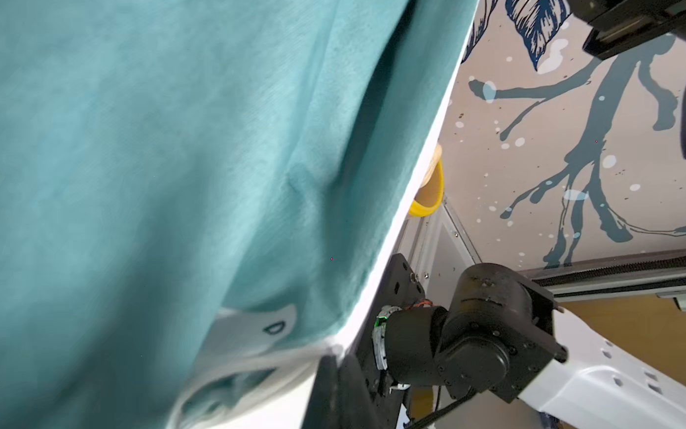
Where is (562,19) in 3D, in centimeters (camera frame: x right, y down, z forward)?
(26.6, -22.2, 38.9)

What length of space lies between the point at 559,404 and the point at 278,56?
10.94 inches

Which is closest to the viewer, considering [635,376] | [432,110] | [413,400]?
[432,110]

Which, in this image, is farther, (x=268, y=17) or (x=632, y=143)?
(x=632, y=143)

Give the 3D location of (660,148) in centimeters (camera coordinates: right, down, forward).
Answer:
(40.8, -8.1, 43.0)

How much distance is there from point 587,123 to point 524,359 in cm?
35.7

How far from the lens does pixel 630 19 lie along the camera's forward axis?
0.136 m

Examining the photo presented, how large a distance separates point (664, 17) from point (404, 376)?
28.5 centimetres

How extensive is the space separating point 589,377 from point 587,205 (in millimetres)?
369

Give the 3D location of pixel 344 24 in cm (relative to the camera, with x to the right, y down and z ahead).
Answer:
(0.0, -5.6, 9.9)

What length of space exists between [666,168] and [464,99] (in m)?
0.268

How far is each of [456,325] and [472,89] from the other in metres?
0.347

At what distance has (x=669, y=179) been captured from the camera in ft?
1.470

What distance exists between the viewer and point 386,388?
0.315 metres

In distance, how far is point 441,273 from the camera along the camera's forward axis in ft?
1.631

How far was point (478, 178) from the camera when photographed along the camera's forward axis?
55.7 cm

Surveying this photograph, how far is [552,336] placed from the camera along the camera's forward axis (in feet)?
0.817

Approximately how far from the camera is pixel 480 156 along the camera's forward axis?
0.532m

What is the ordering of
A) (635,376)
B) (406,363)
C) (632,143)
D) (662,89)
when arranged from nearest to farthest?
(635,376)
(406,363)
(662,89)
(632,143)

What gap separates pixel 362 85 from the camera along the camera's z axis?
110mm

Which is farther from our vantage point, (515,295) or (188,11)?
(515,295)

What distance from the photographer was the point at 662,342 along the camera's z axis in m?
0.565

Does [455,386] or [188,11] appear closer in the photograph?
[188,11]
